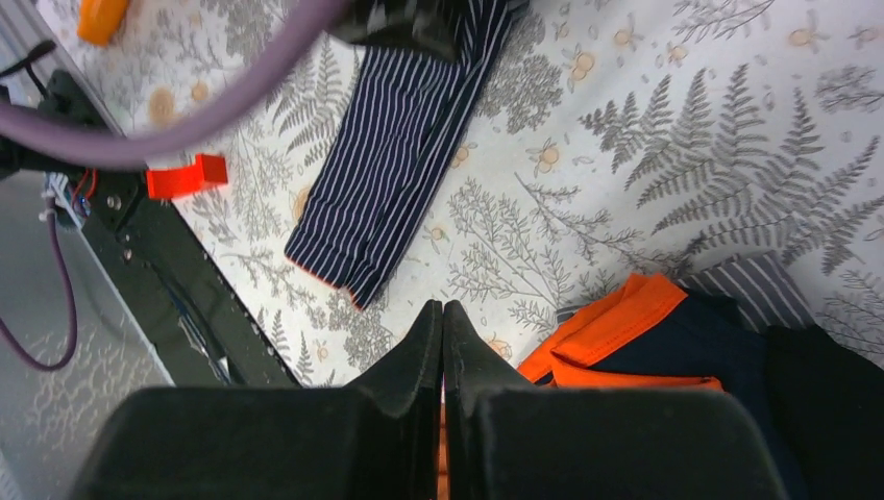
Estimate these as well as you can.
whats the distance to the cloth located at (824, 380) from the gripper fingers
Around 19.1 centimeters.
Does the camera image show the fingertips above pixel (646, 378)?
Yes.
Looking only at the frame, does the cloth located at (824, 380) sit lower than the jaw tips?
Yes.
